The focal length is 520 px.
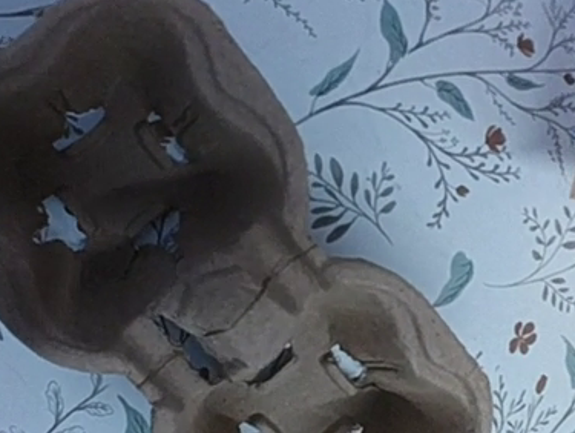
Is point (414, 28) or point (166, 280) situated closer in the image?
point (166, 280)

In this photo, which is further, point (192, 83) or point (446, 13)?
point (446, 13)

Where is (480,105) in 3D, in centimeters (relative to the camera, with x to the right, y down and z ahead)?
(8.6, -5.0, 22.0)

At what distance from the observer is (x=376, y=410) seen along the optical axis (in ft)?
0.659

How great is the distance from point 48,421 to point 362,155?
0.530ft

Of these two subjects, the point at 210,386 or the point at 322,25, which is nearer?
the point at 210,386

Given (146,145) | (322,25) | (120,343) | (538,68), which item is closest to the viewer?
(120,343)

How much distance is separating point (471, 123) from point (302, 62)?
8.0 centimetres

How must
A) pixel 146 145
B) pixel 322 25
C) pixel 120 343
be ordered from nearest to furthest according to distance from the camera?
pixel 120 343 < pixel 146 145 < pixel 322 25

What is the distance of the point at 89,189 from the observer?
178mm

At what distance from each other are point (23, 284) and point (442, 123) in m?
0.172

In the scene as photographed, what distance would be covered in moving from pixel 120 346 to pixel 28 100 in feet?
0.259

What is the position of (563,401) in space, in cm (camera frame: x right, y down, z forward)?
(14.1, 9.5, 23.2)

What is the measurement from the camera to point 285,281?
0.156m

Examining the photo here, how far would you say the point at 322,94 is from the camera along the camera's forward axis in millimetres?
202

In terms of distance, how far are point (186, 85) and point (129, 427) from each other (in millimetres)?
127

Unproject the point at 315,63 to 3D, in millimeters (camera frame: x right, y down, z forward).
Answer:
(11, -61, 202)

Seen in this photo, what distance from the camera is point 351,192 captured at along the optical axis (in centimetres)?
20.5

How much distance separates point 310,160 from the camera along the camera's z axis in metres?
0.201

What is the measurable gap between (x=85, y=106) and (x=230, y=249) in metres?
0.073

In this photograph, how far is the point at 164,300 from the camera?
0.488ft

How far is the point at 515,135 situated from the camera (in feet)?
0.736

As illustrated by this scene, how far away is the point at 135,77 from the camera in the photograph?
0.168 metres
